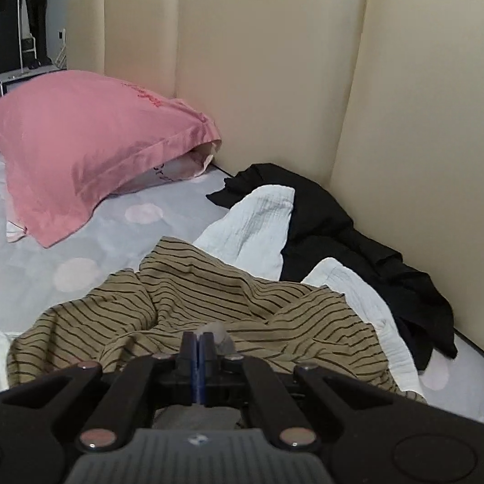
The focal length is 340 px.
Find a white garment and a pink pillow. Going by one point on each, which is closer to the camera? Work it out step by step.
White garment: pixel (249, 238), depth ≈ 53.9 cm
Pink pillow: pixel (72, 134), depth ≈ 63.6 cm
Compare the depths: 53.9 < 63.6
Answer: white garment
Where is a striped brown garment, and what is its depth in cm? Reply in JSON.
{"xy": [135, 314], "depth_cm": 39.2}
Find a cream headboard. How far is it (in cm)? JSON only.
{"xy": [437, 136], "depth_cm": 36.4}
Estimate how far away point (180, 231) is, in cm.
59.2
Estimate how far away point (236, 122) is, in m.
0.680
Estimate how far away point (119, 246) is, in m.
0.551
